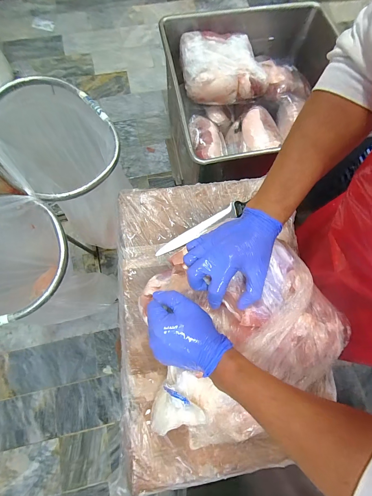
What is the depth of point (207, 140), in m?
0.874
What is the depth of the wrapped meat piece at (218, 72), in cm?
94.5
